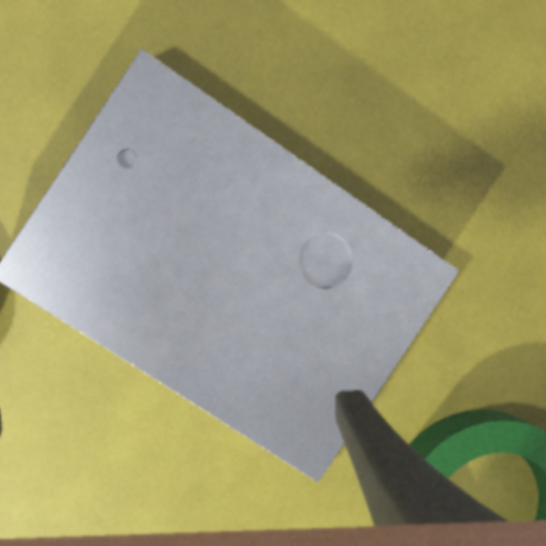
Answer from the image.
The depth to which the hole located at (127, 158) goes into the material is 6 millimetres.
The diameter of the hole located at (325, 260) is 29 millimetres.
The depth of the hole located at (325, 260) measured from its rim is 7 millimetres.
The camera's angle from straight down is 12°.
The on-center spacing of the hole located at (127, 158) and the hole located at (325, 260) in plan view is 113 millimetres.
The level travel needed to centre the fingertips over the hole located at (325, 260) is 93 millimetres.
